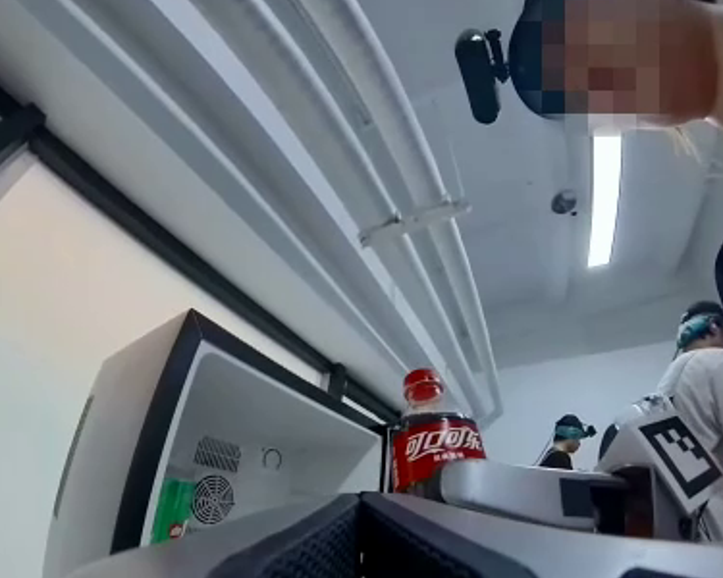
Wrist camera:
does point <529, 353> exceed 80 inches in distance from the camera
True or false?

True.

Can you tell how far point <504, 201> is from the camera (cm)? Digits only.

239.3

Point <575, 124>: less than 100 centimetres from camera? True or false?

False.

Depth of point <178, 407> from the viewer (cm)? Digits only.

20.5

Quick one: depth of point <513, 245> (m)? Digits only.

2.726

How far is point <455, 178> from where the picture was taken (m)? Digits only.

2.275

